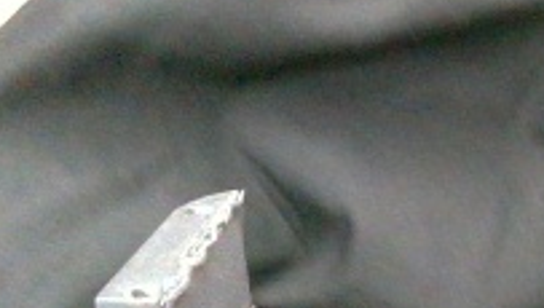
| depth at pixel (537, 247) | 9 centimetres |
| depth at the garment at (411, 143) | 10 centimetres |
| depth at pixel (531, 282) | 9 centimetres |
| depth at pixel (523, 279) | 9 centimetres |
| depth at pixel (322, 159) | 10 centimetres |
| depth at pixel (229, 266) | 9 centimetres |
